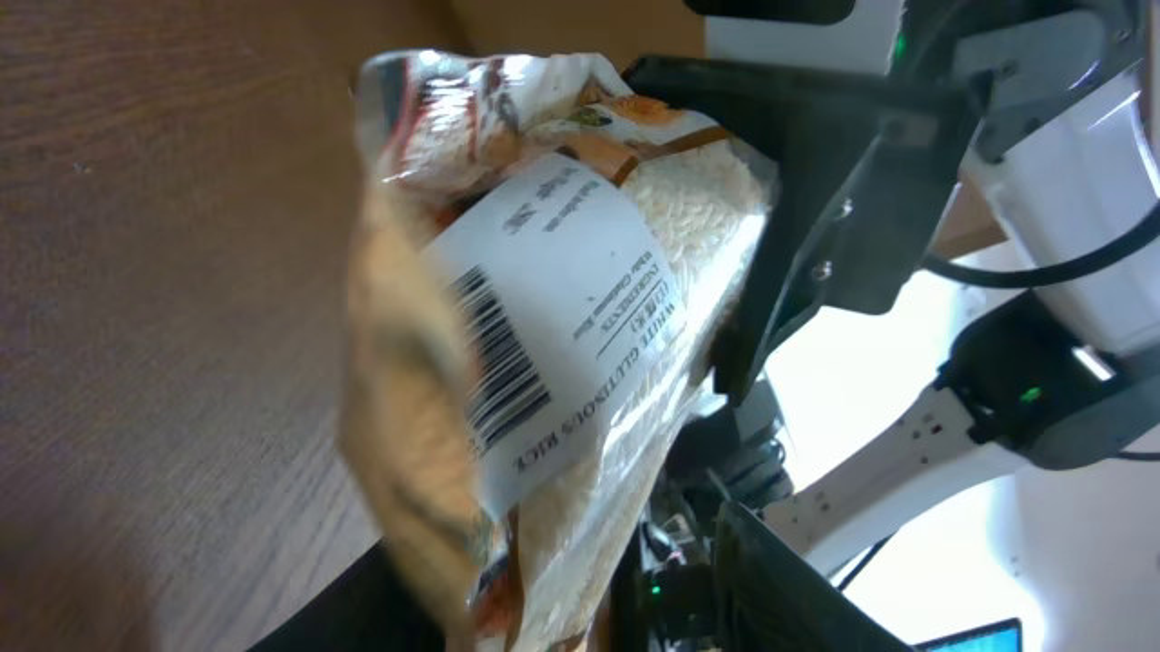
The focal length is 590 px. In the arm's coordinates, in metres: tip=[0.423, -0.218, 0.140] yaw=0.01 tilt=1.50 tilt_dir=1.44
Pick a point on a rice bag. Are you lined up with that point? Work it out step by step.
Rice bag: at (570, 200)
Where the gripper would land if lowered vertically: below the image
Error right in the image: about -0.039 m
Error up in the image: about 0.035 m
Image right, in the arm's axes = (cos(yaw), sin(yaw)) = (cos(0.01), sin(0.01)) = (1.000, 0.010)
Image up, in the arm's axes = (-sin(yaw), cos(yaw)) = (-0.010, 1.000)
Move = error right * image right + error up * image up = -0.039 * (1.000, 0.010) + 0.035 * (-0.010, 1.000) = (-0.039, 0.035) m
Target = tip + move = (0.423, -0.218) + (-0.039, 0.035) = (0.384, -0.183) m
Length of the move = sqrt((-0.039)^2 + 0.035^2) = 0.052 m
Lined up (within 0.02 m)? 0.052 >= 0.02, so no
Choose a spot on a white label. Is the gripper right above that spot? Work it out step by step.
White label: at (550, 252)
Where the gripper would land if lowered vertically: below the image
Error right in the image: about -0.037 m
Error up in the image: about 0.022 m
Image right, in the arm's axes = (cos(yaw), sin(yaw)) = (cos(0.01), sin(0.01)) = (1.000, 0.010)
Image up, in the arm's axes = (-sin(yaw), cos(yaw)) = (-0.010, 1.000)
Move = error right * image right + error up * image up = -0.037 * (1.000, 0.010) + 0.022 * (-0.010, 1.000) = (-0.037, 0.022) m
Target = tip + move = (0.423, -0.218) + (-0.037, 0.022) = (0.386, -0.196) m
Length of the move = sqrt((-0.037)^2 + 0.022^2) = 0.043 m
Lined up (within 0.02 m)? 0.043 >= 0.02, so no
